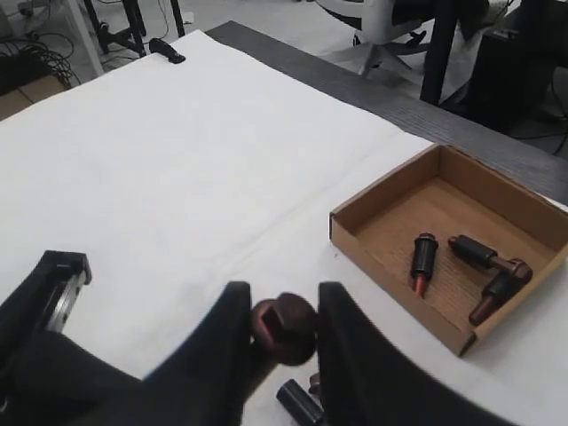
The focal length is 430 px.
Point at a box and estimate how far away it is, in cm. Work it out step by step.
Pixel: (390, 256)
Edges: (389, 173), (526, 298)
Apparent span = √((526 − 389)² + (298 − 173)²) = 185 px
Physical span ≈ 15.6 cm
Depth = focal length × physical span / apparent span = 430 × 15.6 / 185 = 36.3 cm
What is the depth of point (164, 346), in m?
0.352
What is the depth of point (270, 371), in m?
0.111
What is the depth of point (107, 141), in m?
0.544
